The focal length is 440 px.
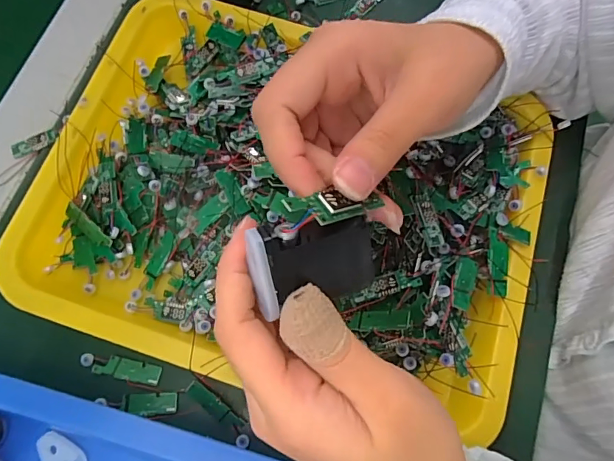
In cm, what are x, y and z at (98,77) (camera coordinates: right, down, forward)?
(-15.3, -11.2, 31.5)

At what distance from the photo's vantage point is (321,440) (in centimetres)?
14.2

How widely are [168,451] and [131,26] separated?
301 millimetres

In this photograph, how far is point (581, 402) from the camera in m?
0.273

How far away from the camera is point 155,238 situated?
30.6 centimetres

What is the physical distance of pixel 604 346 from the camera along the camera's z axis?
0.245 m

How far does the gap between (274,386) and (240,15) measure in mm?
292

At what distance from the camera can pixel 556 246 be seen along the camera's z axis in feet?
1.075

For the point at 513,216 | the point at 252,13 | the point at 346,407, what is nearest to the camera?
the point at 346,407

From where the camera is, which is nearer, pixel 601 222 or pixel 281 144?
pixel 281 144

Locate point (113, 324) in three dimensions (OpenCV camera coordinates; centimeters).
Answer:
(-11.9, 5.8, 26.5)

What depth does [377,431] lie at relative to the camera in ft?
0.469

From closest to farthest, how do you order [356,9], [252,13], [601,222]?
[601,222] < [252,13] < [356,9]

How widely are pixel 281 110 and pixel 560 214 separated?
27.4 centimetres

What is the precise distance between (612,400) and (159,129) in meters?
0.327

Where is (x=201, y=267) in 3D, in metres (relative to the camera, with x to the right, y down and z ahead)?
(-0.071, 0.025, 0.289)

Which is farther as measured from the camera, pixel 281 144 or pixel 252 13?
pixel 252 13

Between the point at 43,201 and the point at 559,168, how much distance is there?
0.378m

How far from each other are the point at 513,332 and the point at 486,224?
0.070 m

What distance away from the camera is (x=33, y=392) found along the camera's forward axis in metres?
0.242

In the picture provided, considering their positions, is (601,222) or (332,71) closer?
(332,71)

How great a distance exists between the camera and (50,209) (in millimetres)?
296

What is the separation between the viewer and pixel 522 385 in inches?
11.71
